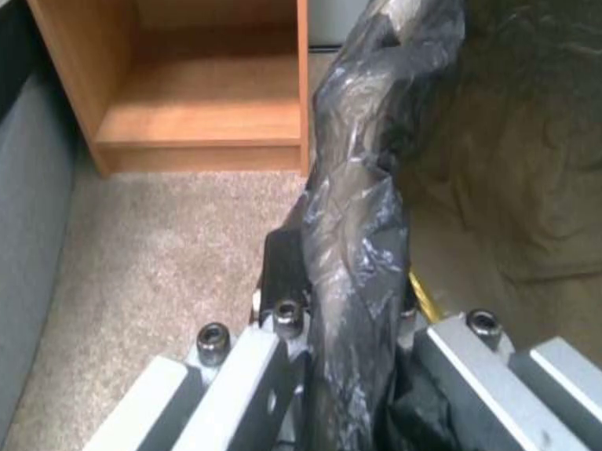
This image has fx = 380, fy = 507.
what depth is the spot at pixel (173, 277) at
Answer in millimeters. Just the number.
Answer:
640
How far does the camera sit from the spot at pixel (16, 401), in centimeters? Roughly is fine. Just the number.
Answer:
54
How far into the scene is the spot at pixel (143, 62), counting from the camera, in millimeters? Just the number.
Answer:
805
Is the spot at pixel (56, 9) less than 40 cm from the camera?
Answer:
Nope
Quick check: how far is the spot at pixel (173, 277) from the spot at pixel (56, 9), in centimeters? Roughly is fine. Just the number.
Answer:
36
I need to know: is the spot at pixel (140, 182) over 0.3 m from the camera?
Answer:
Yep
